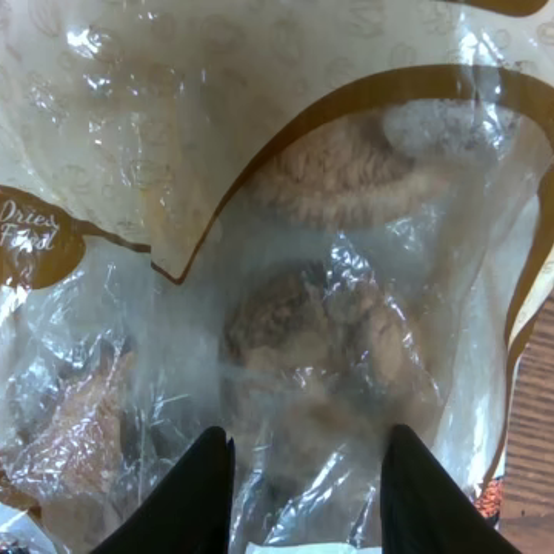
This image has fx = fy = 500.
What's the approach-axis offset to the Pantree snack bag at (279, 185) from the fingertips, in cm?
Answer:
Something like 2.9 cm.
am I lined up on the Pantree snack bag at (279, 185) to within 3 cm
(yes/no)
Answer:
No
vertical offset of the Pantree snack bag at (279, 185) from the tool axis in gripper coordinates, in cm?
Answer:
The gripper should go 4.4 cm up.
